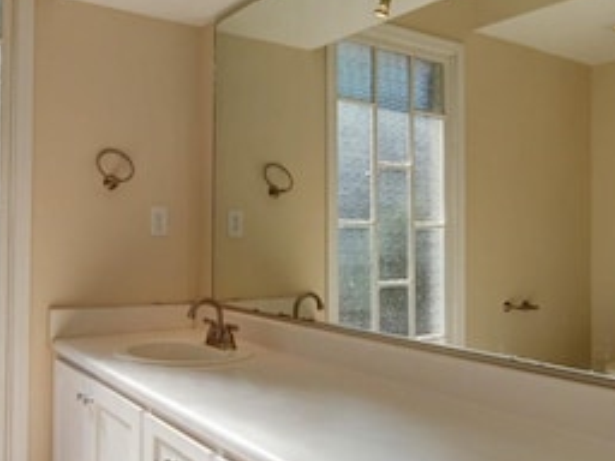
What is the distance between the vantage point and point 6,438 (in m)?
1.94

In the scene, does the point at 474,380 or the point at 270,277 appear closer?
the point at 474,380

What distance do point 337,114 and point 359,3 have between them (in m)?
0.32

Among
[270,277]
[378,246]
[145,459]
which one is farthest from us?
[270,277]

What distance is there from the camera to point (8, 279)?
195 centimetres

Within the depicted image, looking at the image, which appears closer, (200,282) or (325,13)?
(325,13)

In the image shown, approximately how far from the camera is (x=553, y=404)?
1252 mm

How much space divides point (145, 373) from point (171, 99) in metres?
1.23

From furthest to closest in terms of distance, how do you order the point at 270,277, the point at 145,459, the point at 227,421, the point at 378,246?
the point at 270,277
the point at 378,246
the point at 145,459
the point at 227,421

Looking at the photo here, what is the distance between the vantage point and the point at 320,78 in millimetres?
1905

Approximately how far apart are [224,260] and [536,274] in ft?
4.15

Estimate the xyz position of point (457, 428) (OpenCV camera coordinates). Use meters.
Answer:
(0.28, 0.40, 1.21)

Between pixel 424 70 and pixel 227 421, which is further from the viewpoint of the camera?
pixel 424 70

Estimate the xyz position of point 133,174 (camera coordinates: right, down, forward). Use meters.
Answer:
(-0.71, -0.22, 2.24)

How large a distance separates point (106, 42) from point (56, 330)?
112 centimetres

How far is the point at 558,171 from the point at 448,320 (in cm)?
43

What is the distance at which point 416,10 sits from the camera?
64.0 inches

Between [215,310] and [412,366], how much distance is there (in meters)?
0.98

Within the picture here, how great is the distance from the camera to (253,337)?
2078mm

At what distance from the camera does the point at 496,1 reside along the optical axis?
1441 millimetres

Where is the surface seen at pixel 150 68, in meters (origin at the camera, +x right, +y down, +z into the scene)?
(-0.65, -0.65, 2.29)

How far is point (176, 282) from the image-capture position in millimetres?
2368

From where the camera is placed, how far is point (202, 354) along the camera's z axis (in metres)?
1.94
